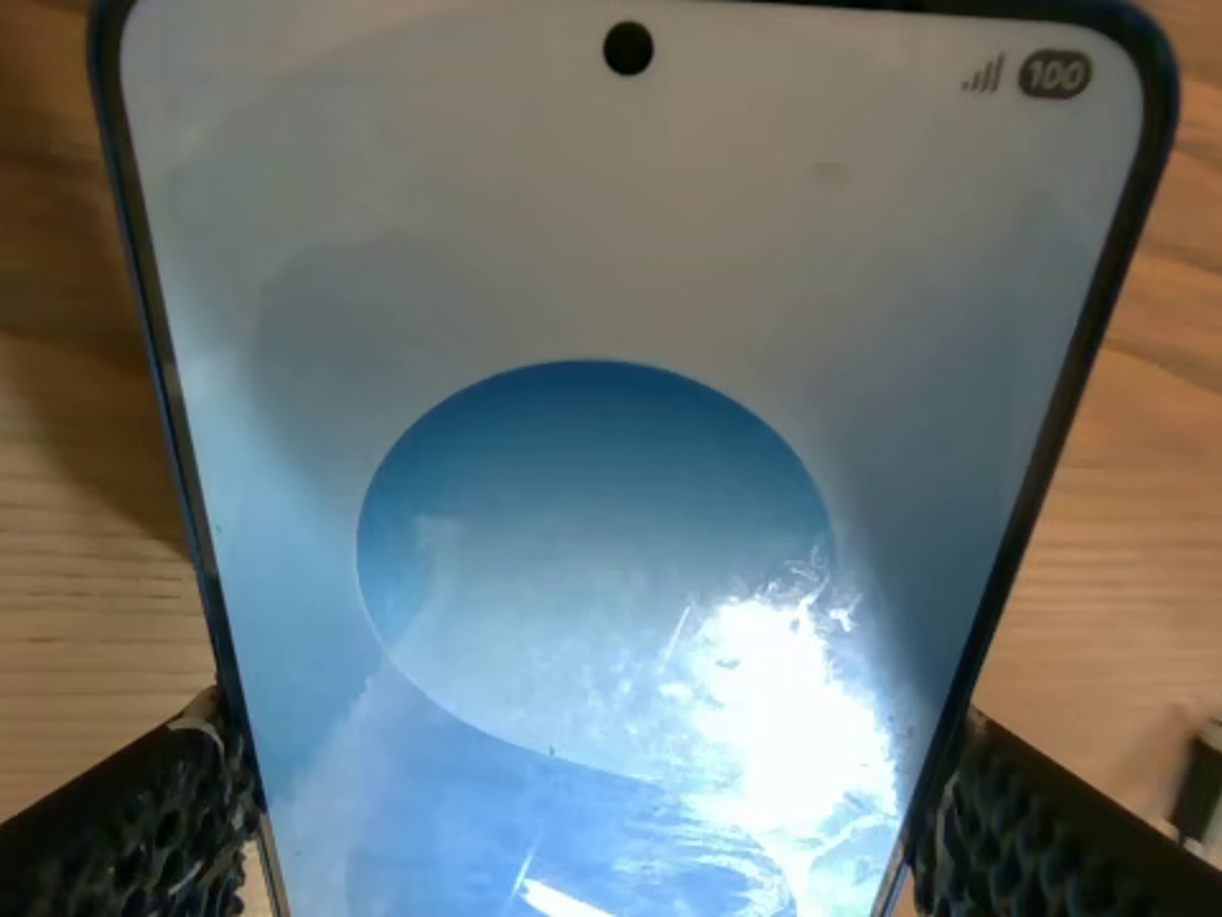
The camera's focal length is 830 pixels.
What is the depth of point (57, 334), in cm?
8.5
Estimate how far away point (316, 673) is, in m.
0.081
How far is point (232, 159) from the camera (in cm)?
5.9
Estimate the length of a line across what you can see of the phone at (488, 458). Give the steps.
True size ≈ 7.5 cm
Opposite edges: (176, 458), (1057, 458)
Apparent size = 1057 - 176 = 881 px
